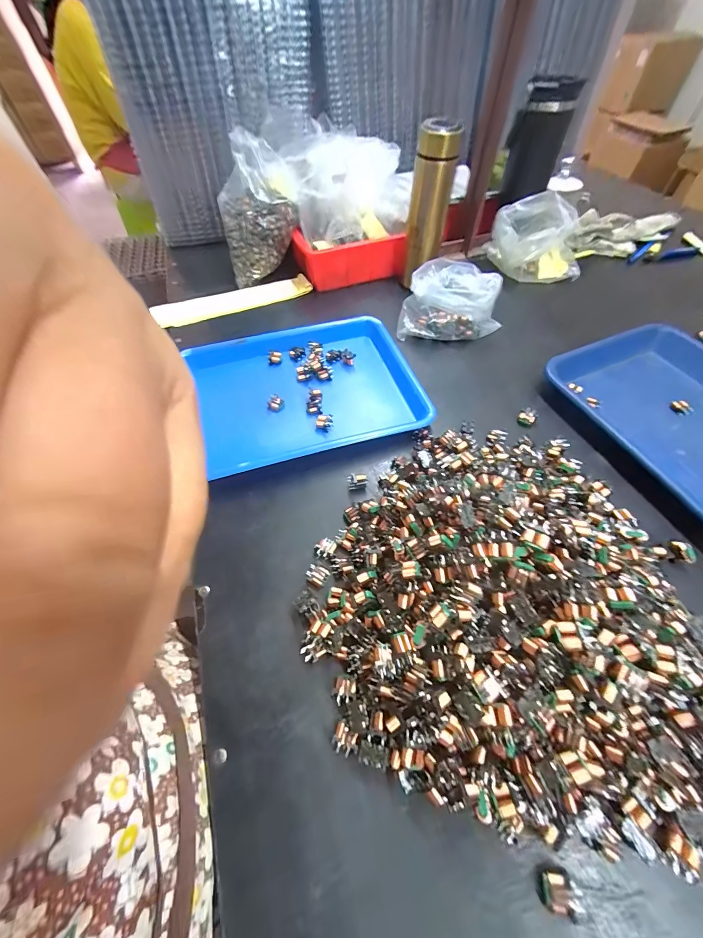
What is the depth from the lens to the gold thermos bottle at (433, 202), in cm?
58.0
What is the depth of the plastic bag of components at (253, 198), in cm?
62.6
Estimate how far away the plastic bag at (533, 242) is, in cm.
65.2
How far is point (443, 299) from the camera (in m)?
0.524
